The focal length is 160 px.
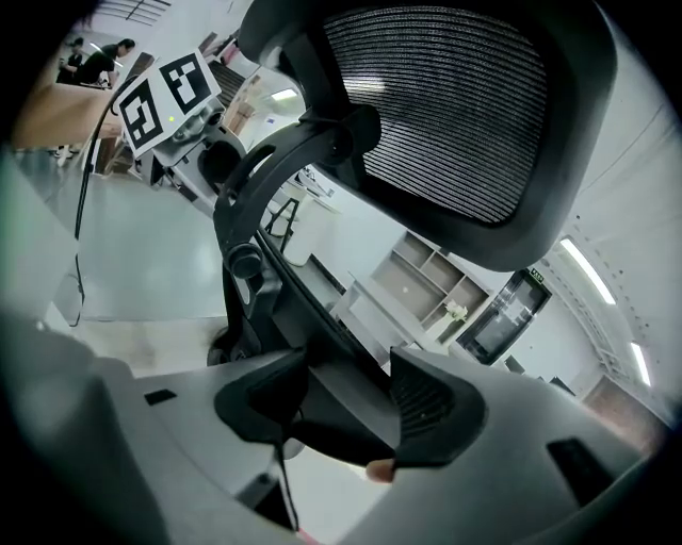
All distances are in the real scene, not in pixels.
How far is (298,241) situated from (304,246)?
0.276 feet

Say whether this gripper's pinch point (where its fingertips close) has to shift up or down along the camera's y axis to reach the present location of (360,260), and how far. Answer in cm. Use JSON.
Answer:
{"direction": "up", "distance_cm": 15.8}

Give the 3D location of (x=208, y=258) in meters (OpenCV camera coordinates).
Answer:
(-1.098, -0.102, 1.090)

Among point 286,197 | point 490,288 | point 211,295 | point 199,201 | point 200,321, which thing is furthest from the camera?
point 286,197

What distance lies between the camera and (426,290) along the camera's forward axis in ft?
4.376

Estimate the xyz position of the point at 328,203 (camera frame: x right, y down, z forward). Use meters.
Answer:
(-0.151, -0.708, 1.627)

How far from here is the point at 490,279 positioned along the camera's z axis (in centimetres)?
106.9

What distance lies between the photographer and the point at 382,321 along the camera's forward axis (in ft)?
4.831

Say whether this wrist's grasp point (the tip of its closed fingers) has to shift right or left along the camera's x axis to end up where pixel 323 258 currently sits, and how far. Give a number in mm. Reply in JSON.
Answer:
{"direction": "left", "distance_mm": 227}

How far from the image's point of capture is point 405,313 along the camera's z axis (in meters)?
1.281

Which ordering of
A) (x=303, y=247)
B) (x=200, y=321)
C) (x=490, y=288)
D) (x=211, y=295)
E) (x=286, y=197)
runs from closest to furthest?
1. (x=200, y=321)
2. (x=211, y=295)
3. (x=490, y=288)
4. (x=286, y=197)
5. (x=303, y=247)

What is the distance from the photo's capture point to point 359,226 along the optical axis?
163.8 centimetres

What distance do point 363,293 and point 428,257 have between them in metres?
0.686

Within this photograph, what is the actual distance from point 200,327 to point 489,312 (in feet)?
15.774

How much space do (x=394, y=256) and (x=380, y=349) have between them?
0.897 metres

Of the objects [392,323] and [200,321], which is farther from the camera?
[392,323]

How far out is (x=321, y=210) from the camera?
1.616 m

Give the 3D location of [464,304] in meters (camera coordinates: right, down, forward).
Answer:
(1.000, 0.284, 1.135)

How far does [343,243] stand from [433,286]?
1003mm

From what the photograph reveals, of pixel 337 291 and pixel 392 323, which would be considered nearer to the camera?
pixel 392 323

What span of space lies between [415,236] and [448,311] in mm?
719

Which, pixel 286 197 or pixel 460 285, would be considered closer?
pixel 460 285

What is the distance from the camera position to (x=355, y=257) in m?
1.655

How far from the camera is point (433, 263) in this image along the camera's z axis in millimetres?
1283

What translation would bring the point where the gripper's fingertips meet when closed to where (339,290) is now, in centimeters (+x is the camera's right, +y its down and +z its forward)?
(-3.5, 17.3, 175.1)

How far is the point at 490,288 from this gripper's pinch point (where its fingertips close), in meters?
1.546

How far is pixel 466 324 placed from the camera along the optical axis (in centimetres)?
109.0
